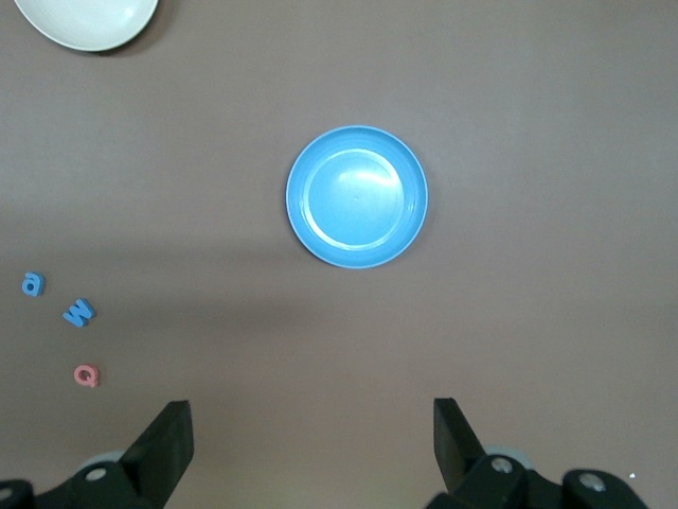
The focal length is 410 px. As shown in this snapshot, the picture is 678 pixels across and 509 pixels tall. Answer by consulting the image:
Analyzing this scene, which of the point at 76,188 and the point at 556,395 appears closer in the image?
the point at 76,188

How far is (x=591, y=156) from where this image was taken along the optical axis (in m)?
0.588

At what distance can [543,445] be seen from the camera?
65.9 cm

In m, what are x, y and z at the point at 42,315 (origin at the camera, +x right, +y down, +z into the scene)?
(-0.453, 0.090, 0.616)

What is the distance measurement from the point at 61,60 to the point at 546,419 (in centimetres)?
89.4

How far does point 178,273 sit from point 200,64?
0.298 meters

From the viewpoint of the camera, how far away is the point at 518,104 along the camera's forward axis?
0.576 m

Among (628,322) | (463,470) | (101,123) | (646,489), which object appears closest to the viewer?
(463,470)

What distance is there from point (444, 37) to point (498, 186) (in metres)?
0.220

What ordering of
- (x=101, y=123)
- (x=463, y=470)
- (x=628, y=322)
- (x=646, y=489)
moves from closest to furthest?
(x=463, y=470)
(x=101, y=123)
(x=628, y=322)
(x=646, y=489)

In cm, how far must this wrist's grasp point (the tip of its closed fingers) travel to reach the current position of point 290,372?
49.1

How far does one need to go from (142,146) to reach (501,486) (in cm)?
61.7

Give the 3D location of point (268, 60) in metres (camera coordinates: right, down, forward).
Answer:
(-0.101, -0.270, 0.564)

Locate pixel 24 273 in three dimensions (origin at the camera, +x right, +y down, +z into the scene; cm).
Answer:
(-47.2, 2.5, 60.5)

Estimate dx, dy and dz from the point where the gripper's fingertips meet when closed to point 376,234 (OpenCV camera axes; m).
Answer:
(0.062, -0.091, 0.435)

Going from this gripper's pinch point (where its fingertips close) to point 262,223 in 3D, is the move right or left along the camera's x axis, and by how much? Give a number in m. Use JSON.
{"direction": "left", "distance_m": 0.105}

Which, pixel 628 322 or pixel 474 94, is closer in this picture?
pixel 474 94

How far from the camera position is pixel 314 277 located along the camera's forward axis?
0.613 m

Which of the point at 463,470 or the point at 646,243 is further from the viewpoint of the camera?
the point at 646,243

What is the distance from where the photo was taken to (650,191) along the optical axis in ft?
1.957

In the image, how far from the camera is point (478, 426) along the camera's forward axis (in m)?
0.652

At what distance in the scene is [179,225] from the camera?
597 millimetres

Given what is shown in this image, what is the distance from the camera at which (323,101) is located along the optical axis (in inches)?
22.57

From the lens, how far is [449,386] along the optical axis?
2.103 ft

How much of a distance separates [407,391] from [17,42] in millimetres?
747

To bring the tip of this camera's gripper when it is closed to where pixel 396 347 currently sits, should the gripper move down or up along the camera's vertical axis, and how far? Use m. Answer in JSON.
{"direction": "down", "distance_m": 0.080}

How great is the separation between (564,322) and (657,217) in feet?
0.672
